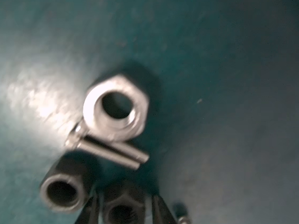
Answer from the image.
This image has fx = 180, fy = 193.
To be level with the silver hex nut @ column 116, row 110, the gripper must still advance 11 millimeters.
The thin silver screw @ column 109, row 155 lies roughly 31 millimeters from the fingertips.
To point straight at the silver hex nut @ column 116, row 110, the robot's hand shifts in its camera picture up.
Taken left-right from the claw, the silver hex nut @ column 116, row 110 is located 2 millimeters to the left.
